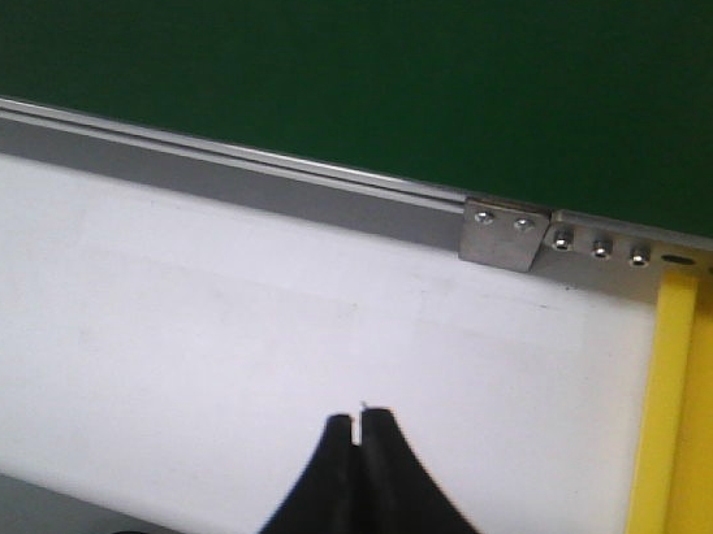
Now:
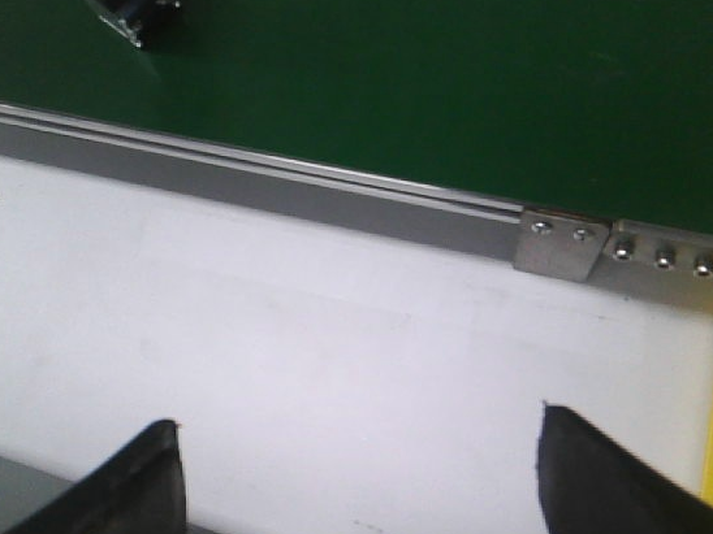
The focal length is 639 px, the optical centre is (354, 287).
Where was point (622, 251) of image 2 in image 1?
[561, 241]
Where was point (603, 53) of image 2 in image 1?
[545, 48]
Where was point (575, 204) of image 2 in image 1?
[518, 194]
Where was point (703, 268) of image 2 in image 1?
[638, 257]
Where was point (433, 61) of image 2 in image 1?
[382, 51]
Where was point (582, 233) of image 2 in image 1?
[523, 223]
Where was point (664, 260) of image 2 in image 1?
[601, 250]
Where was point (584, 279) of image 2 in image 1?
[527, 269]
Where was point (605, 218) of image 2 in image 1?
[544, 209]
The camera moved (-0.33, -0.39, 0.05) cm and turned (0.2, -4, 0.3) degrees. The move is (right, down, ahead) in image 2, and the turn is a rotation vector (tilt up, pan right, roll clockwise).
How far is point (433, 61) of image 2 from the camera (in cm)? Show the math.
In image 1: (382, 51)
Lens distortion: small
With the camera's turn undone = (382, 51) rotated by (-0.2, 4, -0.3) degrees = (426, 52)
Shift in y = 52 - 61 = -9 px, too small to triangulate
Depth ≈ 27.4 cm
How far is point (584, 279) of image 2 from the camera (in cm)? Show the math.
In image 1: (527, 269)
Lens distortion: small
With the camera's turn undone = (527, 269) rotated by (-0.2, 4, -0.3) degrees = (576, 270)
Shift in y = 270 - 279 = -9 px, too small to triangulate
Depth ≈ 29.6 cm
